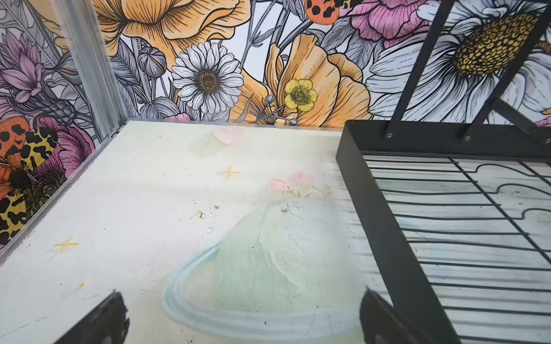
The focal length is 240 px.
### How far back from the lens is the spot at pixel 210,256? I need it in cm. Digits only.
23

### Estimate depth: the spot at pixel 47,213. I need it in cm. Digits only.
24

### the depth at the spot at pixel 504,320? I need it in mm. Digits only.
219

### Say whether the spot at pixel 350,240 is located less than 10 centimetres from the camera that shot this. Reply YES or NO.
NO.

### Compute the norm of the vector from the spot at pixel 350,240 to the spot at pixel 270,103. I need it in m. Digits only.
0.28

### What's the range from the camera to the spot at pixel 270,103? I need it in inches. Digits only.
18

